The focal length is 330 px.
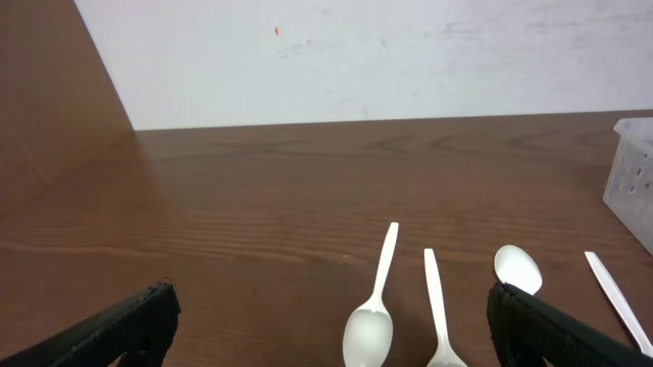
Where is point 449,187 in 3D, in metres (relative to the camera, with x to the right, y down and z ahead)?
(0.151, 0.003, 0.416)

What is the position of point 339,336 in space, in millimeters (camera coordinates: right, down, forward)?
(8, 123, 266)

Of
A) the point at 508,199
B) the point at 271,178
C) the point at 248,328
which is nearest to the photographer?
the point at 248,328

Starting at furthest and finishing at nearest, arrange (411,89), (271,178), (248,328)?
1. (411,89)
2. (271,178)
3. (248,328)

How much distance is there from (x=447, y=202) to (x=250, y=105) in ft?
1.375

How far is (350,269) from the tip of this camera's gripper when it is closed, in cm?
23.4

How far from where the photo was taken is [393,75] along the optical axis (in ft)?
1.841

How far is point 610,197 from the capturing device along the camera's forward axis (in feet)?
1.138

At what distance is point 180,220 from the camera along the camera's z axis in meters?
0.425

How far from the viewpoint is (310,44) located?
1.822 ft

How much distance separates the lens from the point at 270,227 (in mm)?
392

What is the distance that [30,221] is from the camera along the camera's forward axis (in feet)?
1.528

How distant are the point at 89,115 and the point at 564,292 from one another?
76.4 cm

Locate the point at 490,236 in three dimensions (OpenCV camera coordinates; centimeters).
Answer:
(16.6, 5.3, 33.9)

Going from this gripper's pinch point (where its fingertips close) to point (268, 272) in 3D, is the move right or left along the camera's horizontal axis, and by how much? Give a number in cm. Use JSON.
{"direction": "left", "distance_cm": 6.0}

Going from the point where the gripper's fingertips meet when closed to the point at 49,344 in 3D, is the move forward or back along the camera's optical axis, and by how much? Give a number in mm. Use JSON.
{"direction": "back", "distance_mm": 35}

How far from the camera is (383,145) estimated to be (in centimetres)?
53.2

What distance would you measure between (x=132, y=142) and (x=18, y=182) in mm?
199

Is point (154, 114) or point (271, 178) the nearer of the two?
point (271, 178)

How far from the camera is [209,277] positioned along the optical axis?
33.6cm

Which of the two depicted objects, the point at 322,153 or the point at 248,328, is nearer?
the point at 248,328

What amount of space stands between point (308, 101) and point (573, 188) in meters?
0.426

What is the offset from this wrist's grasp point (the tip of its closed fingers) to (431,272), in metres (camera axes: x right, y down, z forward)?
(0.096, 0.048, 0.211)

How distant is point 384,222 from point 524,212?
0.154 m

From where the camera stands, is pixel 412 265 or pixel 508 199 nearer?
pixel 412 265

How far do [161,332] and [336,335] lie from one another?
202mm

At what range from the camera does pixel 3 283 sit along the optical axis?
0.364m
